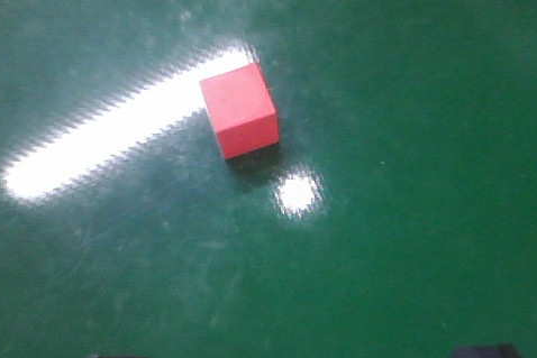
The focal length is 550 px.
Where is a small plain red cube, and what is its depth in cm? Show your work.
Location: (238, 109)
Endpoints: (228, 72), (256, 151)
Span in pixels = sqrt((256 - 228)^2 + (151 - 72)^2) = 84 px
Physical span: about 4.7 cm
Depth = focal length * physical span / span in pixels = 550 * 4.7 / 84 = 30.8 cm
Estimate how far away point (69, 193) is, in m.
0.32
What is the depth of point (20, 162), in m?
0.33
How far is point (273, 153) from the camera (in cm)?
32.7
